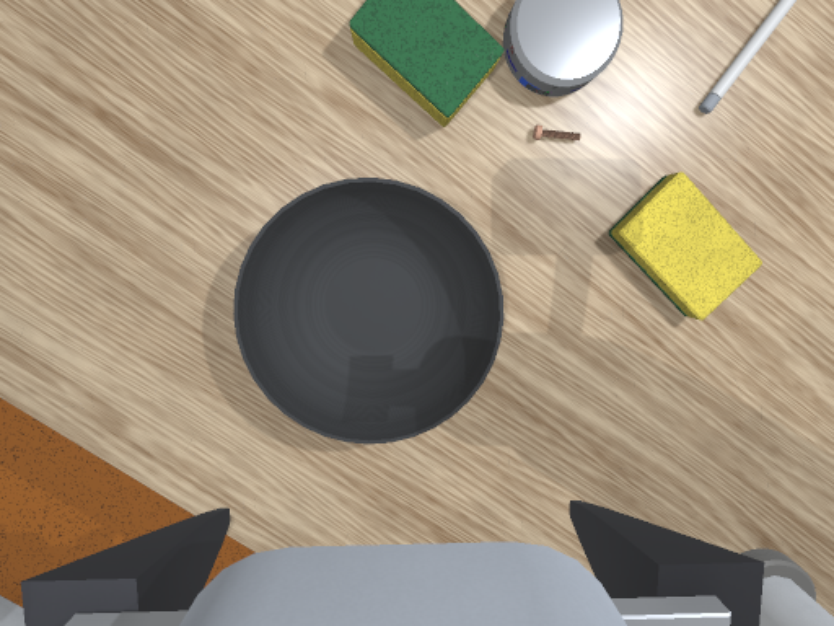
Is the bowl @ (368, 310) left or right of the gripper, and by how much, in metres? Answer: Looks like 0.027 metres left.
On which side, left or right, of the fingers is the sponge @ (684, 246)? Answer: Right for the sponge @ (684, 246).
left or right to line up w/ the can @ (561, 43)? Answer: For the can @ (561, 43), it's right.
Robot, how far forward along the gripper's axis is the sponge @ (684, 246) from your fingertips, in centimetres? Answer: 24.2 centimetres from the fingertips.
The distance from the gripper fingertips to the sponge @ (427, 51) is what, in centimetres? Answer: Close to 32.2 centimetres.
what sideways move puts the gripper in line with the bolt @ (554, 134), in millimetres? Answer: It's 126 millimetres right.
